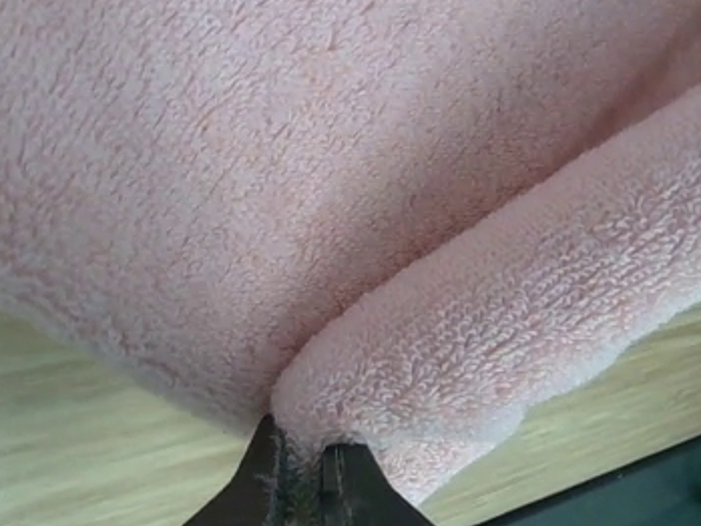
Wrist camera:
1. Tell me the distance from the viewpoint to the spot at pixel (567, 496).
That's 0.292 metres.
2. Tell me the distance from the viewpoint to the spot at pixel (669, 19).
That's 0.169 metres.
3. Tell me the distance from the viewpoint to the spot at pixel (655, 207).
That's 0.124 metres.
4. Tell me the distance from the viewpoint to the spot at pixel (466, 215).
That's 0.152 metres.
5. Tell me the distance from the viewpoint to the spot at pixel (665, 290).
That's 0.124 metres.
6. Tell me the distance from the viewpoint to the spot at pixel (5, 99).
That's 0.104 metres.
